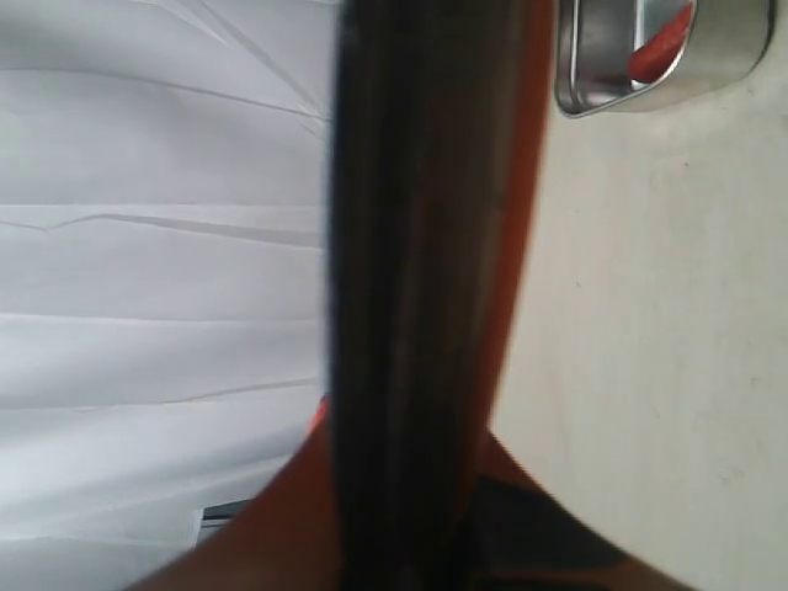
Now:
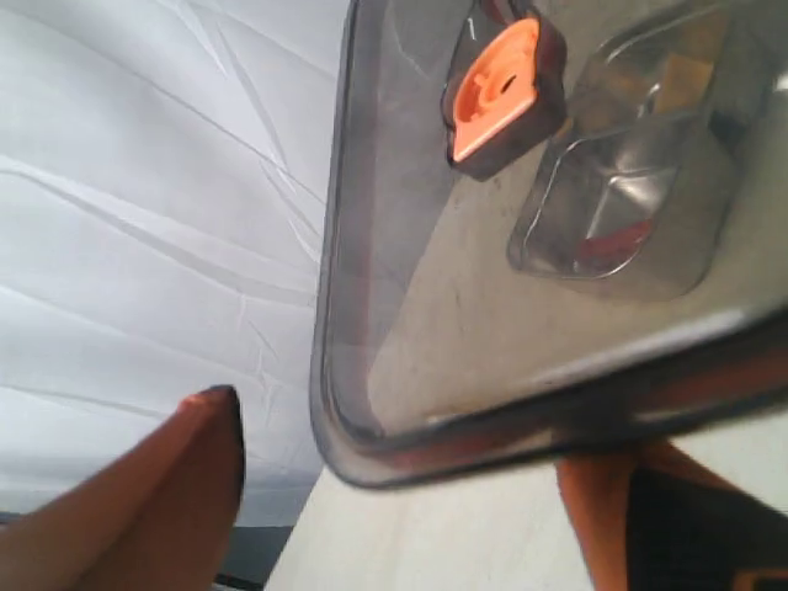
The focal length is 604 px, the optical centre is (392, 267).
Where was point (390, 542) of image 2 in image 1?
[548, 416]
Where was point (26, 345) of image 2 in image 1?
[169, 359]
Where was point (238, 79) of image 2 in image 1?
[241, 47]
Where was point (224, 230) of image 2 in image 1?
[289, 195]
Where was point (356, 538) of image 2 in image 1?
[516, 423]
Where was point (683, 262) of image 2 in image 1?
[745, 26]
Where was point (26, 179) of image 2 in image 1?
[105, 218]
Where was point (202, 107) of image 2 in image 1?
[221, 89]
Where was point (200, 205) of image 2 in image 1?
[258, 180]
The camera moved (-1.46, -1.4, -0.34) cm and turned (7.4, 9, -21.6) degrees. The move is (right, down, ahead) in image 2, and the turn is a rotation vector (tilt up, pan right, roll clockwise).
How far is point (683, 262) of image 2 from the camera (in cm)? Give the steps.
In image 1: (745, 26)
Lens distortion: small
Without the rotation = (745, 26) rotated by (-7.4, -9, 21.6) degrees = (664, 239)
Shift in y = 239 - 262 = -23 px
Pixels from centre = 239 - 267 = -28 px
Depth = (focal length × move down - pixels from centre × move ahead) / shift = (604 × (-1.4) - (-28) × (-0.34)) / (-23) = (-845.6 - 9.52) / (-23) = -855.12 / (-23) = 37.2 cm
